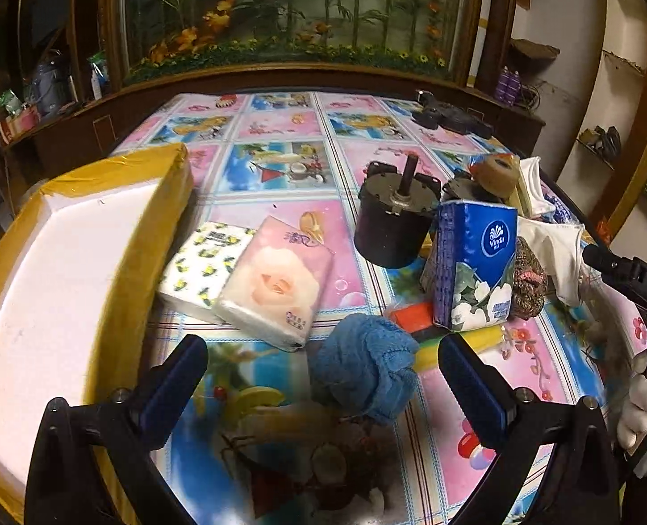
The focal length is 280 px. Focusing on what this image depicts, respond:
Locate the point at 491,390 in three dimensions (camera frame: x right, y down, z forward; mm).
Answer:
(51, 39, 66)

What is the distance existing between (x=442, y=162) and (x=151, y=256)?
1.229 ft

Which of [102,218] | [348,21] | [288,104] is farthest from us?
[348,21]

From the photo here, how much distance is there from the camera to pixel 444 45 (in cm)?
99.7

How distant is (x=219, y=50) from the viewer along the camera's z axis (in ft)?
3.028

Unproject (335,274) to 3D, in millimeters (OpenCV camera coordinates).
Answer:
(9, 9, 204)

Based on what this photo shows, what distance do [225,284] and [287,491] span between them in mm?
118

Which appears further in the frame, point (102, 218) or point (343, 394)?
point (102, 218)

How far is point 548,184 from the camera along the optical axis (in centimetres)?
37.3

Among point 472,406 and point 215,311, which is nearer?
point 472,406

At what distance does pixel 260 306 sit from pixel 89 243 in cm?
18.9

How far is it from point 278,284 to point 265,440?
8.8 centimetres

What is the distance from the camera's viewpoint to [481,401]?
0.068 metres

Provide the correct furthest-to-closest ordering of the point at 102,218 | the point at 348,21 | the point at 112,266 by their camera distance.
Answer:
1. the point at 348,21
2. the point at 102,218
3. the point at 112,266

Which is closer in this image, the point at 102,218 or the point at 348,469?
the point at 348,469

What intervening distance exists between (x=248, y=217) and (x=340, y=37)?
49.35 inches

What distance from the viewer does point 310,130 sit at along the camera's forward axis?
38.6 centimetres

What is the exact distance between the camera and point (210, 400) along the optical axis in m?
0.134

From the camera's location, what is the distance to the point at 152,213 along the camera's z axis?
0.506ft

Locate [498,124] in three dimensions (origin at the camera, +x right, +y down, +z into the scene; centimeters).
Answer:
(93.8, -73.0, 111.8)

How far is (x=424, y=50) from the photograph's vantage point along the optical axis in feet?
3.361

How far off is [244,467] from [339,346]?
84mm

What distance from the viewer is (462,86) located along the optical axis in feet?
3.624
